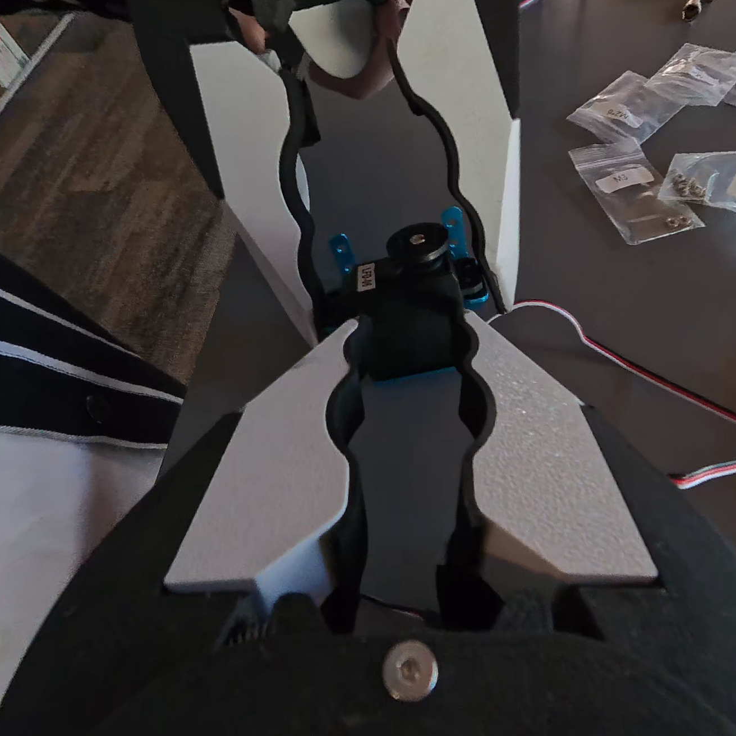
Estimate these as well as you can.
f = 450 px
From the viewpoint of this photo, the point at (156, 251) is 69.4 inches away.
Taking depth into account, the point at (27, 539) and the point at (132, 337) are 61.7 inches apart.
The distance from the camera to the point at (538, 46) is 10.7 inches.
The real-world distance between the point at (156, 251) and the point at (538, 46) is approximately 68.5 inches.
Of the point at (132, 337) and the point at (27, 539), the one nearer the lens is the point at (27, 539).
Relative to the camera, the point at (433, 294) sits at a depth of 5.7 inches.
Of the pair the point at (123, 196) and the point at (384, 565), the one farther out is the point at (123, 196).
